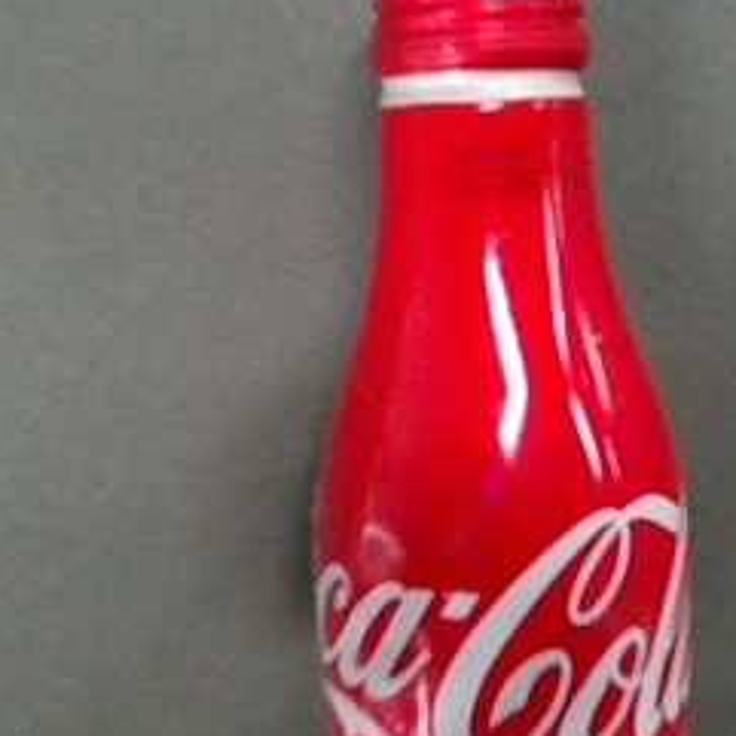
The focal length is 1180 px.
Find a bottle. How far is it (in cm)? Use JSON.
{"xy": [502, 514], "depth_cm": 13.5}
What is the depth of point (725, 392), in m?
0.186
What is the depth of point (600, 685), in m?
0.139
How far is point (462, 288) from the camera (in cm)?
14.0
